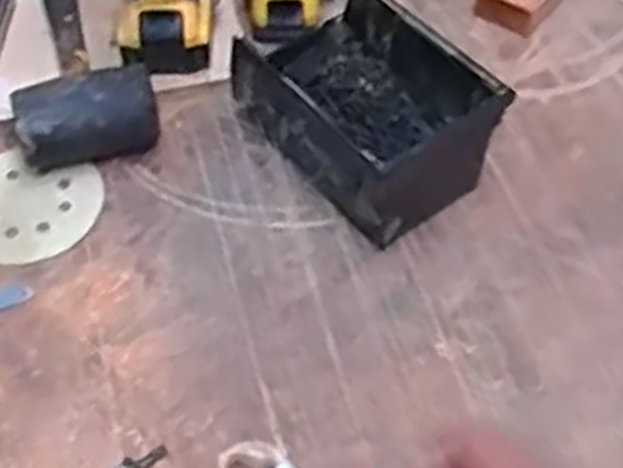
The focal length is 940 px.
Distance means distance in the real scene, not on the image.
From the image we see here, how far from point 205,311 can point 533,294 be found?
0.243m

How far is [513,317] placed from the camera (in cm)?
70.9

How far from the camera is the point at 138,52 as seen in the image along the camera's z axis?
30.88 inches

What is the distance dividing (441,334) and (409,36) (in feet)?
0.756

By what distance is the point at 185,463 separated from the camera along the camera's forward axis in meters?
0.629

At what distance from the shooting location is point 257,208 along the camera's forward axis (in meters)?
0.757

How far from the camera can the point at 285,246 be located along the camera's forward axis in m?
0.738

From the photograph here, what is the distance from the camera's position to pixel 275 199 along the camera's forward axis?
0.761 meters

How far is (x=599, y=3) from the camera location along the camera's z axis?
90.5 cm

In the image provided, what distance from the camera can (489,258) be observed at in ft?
2.429

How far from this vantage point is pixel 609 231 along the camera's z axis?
75.8 cm

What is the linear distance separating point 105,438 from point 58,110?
252 mm

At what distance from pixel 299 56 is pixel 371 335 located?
0.247 m

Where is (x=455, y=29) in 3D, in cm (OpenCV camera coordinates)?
(13.7, -19.5, 88.9)

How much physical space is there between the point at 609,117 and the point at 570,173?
75 millimetres

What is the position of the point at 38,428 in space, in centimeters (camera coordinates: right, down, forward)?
(-18.2, 12.7, 64.0)

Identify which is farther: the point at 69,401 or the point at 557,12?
the point at 557,12

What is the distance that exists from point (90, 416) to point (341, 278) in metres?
0.206

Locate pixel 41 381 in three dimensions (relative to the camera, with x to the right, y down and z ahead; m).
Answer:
(-0.189, 0.101, 0.667)
